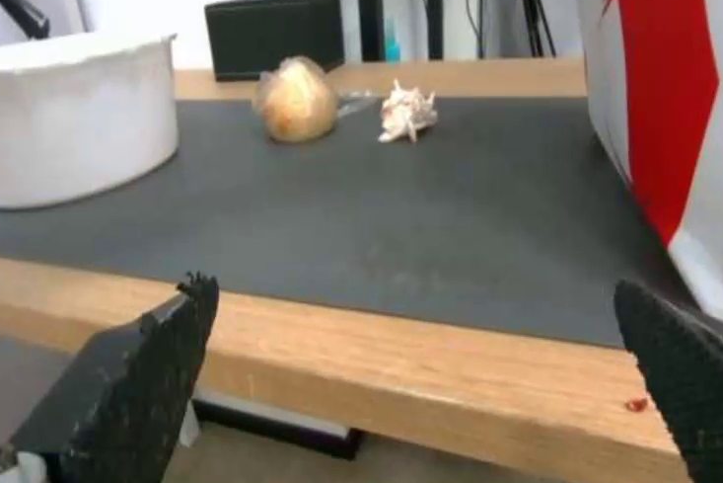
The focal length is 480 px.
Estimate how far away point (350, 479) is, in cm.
122.3
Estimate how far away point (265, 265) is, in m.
0.327
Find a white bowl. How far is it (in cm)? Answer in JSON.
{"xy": [48, 121], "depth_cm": 39.8}
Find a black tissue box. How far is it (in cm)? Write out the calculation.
Position in the image: (252, 33)
Opposite edges: (210, 43), (341, 28)
Span in pixels = √((341 − 210)² + (43 − 28)²) = 132 px
True span ≈ 22.5 cm
Depth = focal length × true span / span in pixels = 480 × 22.5 / 132 = 81.8 cm
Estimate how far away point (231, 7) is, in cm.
79.4
